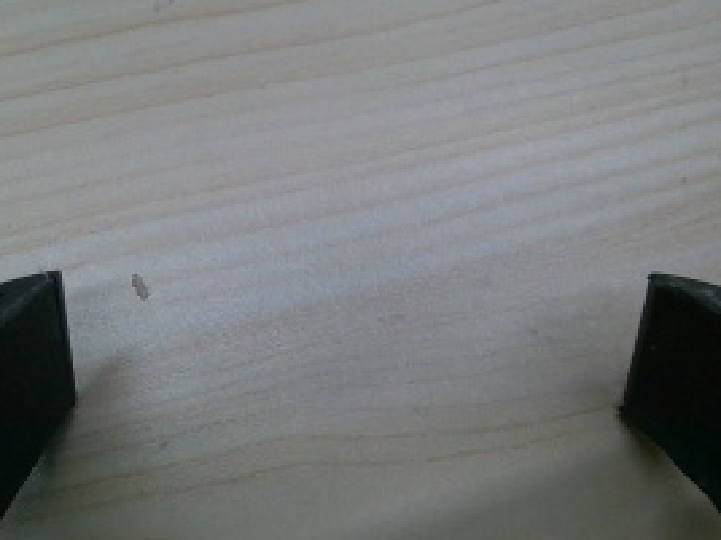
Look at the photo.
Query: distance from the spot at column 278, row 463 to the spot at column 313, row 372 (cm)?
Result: 1.6 cm.
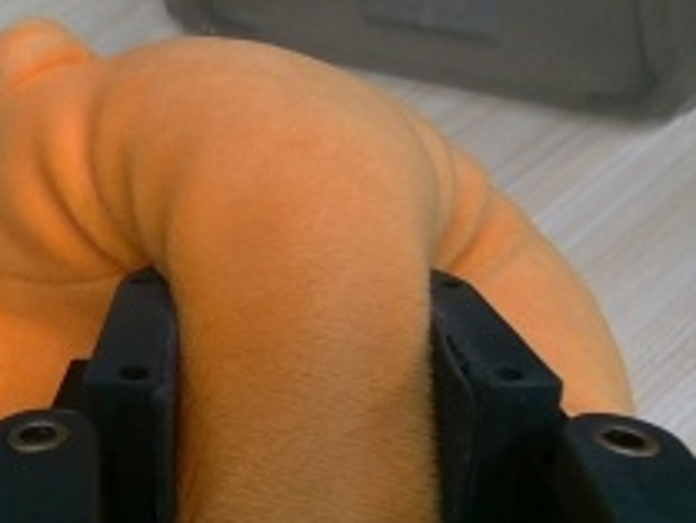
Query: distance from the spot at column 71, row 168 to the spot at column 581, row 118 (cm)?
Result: 21.5 cm.
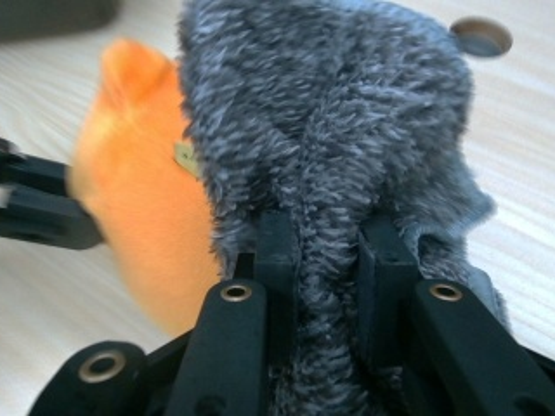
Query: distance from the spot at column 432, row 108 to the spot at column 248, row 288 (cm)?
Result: 5.9 cm.
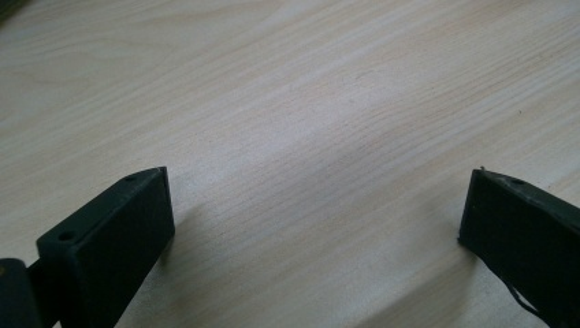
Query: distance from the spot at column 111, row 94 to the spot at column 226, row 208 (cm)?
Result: 7.3 cm.
